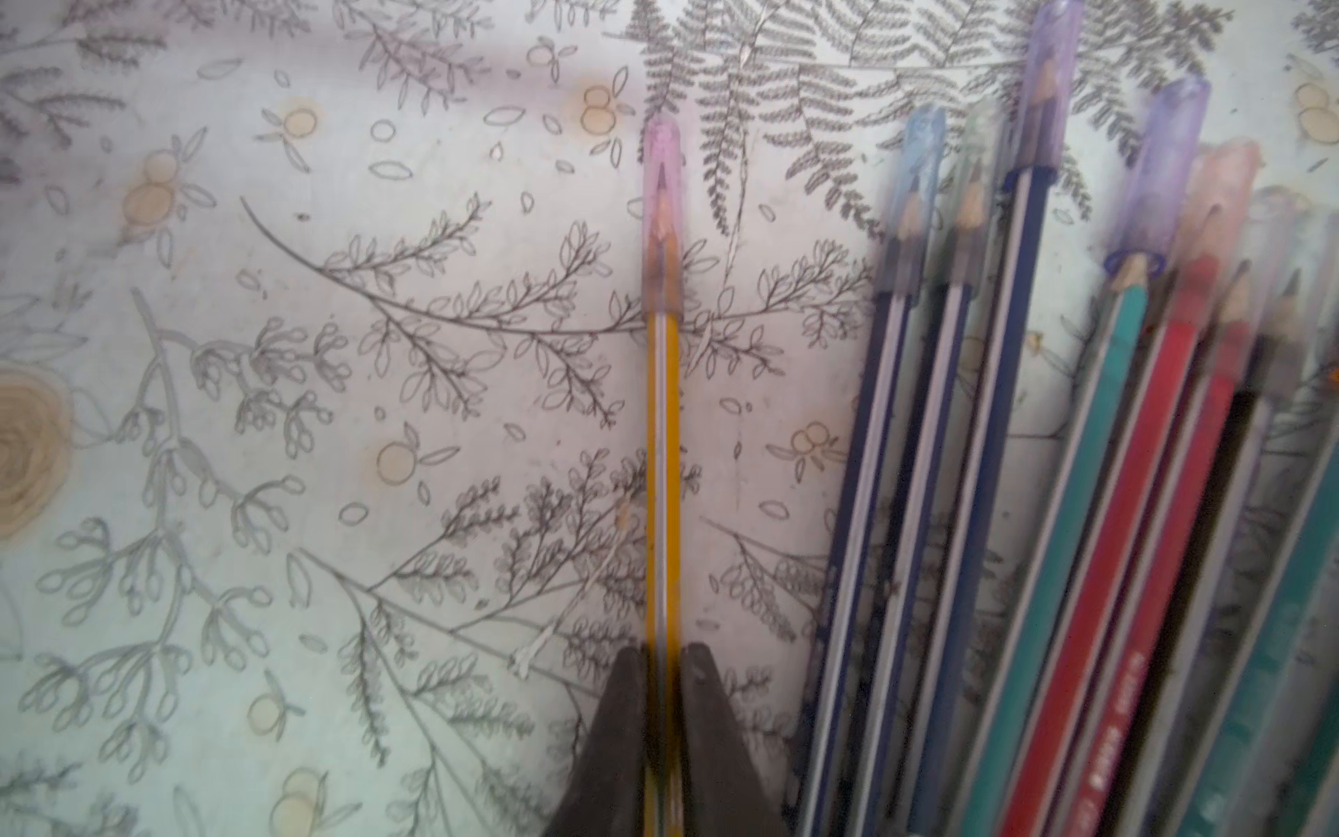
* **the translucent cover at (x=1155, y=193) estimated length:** 4.5 centimetres
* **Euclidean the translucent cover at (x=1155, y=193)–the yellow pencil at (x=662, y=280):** 11.7 centimetres
